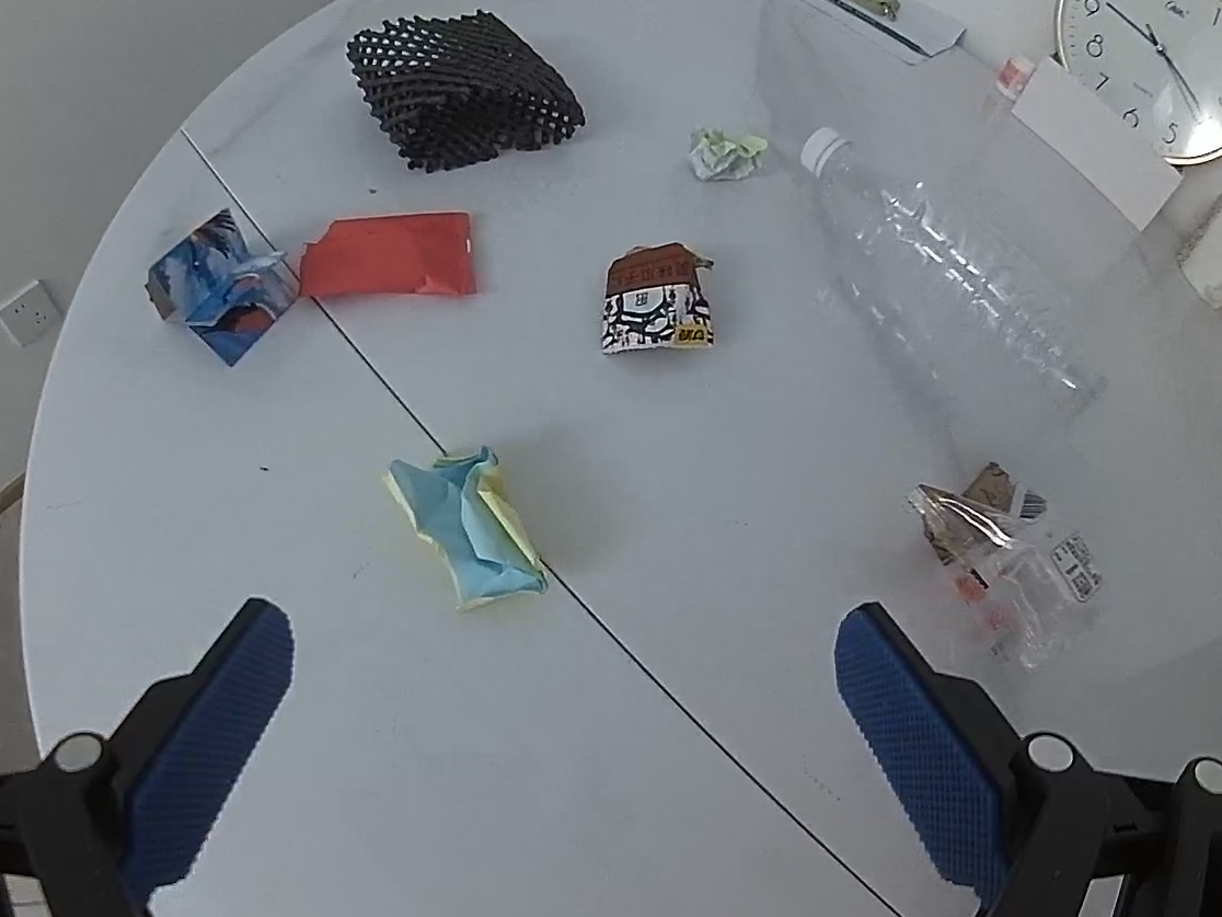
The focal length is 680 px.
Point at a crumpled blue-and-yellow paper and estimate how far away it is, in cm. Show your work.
Position in the image: (472, 529)
Endpoints: (436, 458), (498, 599)
Apparent size = √((498 - 436)² + (599 - 458)²) = 154 px
Physical size ≈ 5.7 cm
Depth = focal length · physical size / apparent size = 680 · 5.7 / 154 = 25.2 cm
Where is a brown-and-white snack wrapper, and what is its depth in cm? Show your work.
Position in the image: (658, 298)
Endpoints: (603, 300), (704, 295)
Apparent size = √((704 - 603)² + (300 - 295)²) = 101 px
Physical size ≈ 4.7 cm
Depth = focal length · physical size / apparent size = 680 · 4.7 / 101 = 31.6 cm
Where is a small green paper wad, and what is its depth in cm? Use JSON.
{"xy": [726, 153], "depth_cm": 36.4}
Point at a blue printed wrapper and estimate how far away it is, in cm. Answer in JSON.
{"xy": [220, 287], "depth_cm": 27.5}
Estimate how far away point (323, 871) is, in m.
0.186
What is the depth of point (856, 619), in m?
0.104
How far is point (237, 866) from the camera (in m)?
0.181
